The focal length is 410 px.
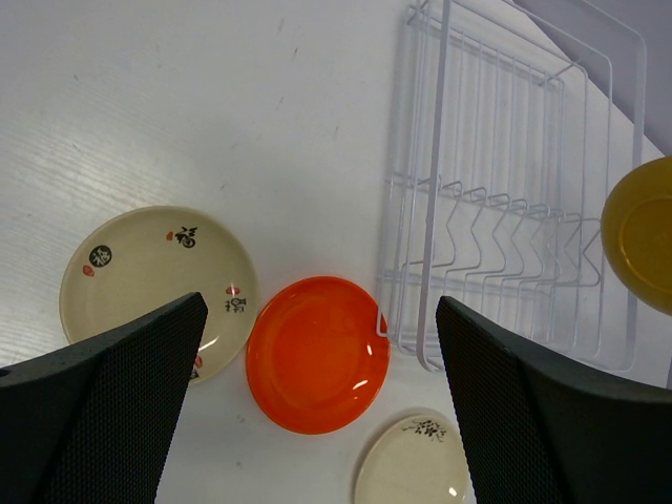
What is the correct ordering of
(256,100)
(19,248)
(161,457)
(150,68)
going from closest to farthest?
(161,457), (19,248), (150,68), (256,100)

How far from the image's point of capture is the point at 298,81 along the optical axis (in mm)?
406

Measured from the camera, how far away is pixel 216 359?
35.5 cm

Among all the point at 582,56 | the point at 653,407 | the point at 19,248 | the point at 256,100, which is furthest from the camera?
the point at 582,56

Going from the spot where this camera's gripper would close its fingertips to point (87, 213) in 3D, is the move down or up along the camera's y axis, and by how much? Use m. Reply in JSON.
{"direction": "up", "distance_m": 0.050}

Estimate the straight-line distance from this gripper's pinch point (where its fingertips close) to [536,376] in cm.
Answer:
8.4

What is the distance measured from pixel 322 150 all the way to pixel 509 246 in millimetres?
275

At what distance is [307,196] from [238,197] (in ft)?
0.22

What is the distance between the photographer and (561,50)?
1.914 ft

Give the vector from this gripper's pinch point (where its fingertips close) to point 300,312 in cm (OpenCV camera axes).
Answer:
(-2.6, 3.7, 24.3)

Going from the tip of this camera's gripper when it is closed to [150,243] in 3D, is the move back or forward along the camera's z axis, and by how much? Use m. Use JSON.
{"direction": "forward", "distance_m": 0.191}

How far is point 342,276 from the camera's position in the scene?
16.46 inches

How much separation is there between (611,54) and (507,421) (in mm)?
705

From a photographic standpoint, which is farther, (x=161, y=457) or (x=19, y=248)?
(x=19, y=248)

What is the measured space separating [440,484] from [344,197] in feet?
1.12

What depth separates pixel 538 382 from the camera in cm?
7.6

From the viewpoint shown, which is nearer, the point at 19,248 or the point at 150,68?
the point at 19,248

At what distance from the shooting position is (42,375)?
7.5 centimetres

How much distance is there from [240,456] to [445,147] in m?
0.40

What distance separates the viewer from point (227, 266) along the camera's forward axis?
0.36 metres

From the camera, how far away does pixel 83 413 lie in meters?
0.08

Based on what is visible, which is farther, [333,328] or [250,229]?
[333,328]

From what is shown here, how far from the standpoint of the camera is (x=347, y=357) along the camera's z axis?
412 mm

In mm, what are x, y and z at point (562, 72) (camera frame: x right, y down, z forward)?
(327, -261, 583)

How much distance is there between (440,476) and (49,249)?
0.45 m

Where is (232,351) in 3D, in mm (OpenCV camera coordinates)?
(-89, 84, 358)

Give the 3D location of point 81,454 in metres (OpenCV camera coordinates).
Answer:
(-0.050, 0.039, 0.080)
